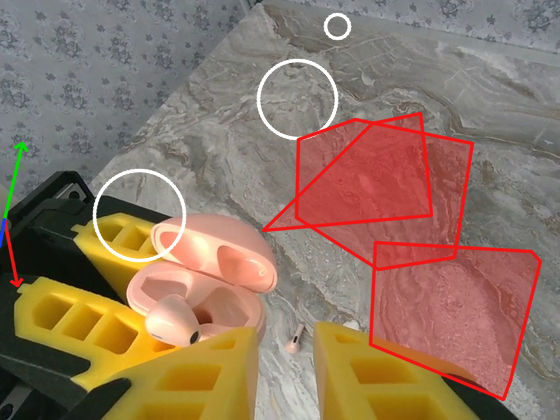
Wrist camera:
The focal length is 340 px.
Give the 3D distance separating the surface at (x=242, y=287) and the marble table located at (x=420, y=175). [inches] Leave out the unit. 14.1
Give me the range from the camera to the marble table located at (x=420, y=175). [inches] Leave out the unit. 16.4
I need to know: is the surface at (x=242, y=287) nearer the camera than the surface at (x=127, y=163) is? yep
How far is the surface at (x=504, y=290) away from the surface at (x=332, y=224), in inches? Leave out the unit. 7.6
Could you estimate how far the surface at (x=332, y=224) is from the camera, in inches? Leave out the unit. 16.8
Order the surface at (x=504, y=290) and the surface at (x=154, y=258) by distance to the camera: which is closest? surface at (x=154, y=258)
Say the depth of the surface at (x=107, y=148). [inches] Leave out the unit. 26.7
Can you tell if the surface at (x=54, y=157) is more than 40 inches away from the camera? nope
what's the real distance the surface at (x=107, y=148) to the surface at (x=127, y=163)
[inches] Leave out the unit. 4.1
